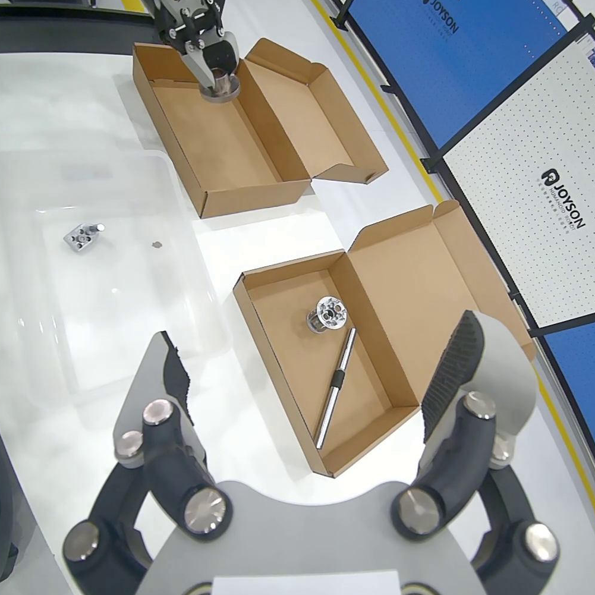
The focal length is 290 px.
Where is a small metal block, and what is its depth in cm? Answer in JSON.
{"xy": [330, 314], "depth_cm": 47.4}
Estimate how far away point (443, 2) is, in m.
1.464
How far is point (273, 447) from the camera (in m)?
0.415
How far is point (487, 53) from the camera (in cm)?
144.7
